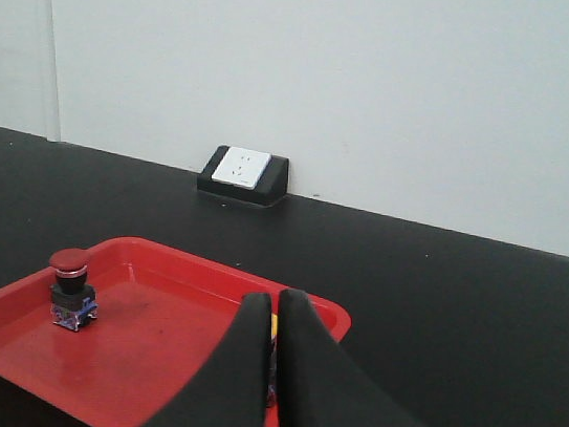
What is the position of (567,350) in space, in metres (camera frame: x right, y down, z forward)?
(0.311, 0.151, 0.587)

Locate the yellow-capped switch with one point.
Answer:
(272, 323)

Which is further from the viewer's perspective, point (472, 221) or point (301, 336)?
point (472, 221)

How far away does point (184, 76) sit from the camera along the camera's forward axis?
1.006 meters

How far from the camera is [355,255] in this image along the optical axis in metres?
0.764

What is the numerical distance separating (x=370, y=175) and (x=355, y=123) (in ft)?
0.316

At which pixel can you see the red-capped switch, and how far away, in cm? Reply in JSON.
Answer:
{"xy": [71, 290], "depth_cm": 51.8}

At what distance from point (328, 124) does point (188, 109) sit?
296mm

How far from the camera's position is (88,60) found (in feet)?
3.582

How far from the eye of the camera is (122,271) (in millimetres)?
653

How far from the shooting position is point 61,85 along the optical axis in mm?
1146

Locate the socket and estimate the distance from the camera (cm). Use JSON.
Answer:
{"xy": [244, 171], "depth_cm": 94.6}

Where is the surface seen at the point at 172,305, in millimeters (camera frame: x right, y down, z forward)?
(-127, 105, 589)

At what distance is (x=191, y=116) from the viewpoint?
1031mm

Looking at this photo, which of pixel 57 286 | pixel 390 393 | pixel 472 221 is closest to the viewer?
pixel 390 393

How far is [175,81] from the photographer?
3.345 feet

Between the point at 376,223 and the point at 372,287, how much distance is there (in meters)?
0.222

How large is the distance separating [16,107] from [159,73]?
436mm

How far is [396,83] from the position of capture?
849 mm

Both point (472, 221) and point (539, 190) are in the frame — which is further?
point (472, 221)
